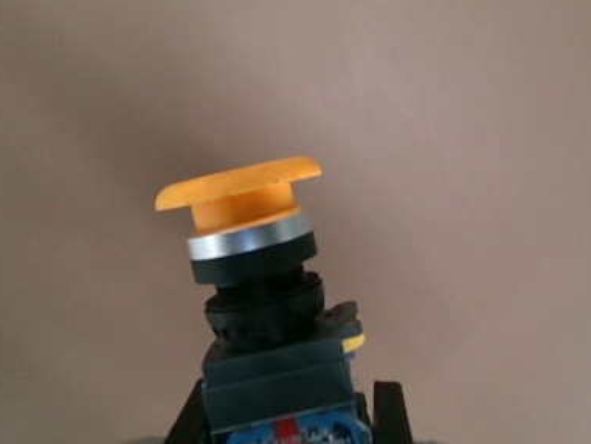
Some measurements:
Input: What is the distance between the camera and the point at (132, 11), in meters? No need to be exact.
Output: Roughly 0.36 m
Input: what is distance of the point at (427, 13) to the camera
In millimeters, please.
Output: Roughly 352 mm
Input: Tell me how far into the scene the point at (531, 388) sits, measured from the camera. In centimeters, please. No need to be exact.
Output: Roughly 40 cm
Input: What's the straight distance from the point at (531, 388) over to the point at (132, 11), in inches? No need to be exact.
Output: Roughly 14 in
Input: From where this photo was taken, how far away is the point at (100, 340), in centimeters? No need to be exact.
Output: Roughly 40 cm
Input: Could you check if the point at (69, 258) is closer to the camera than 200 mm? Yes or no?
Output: No
